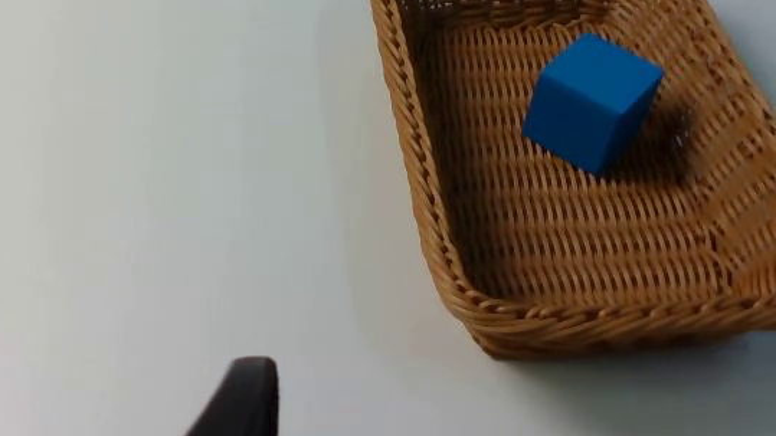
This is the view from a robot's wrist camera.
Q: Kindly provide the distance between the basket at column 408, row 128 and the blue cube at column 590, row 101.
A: approximately 10.2 centimetres
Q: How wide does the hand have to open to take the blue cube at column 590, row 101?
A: approximately 6.6 centimetres
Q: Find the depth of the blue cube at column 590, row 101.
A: approximately 48.1 centimetres
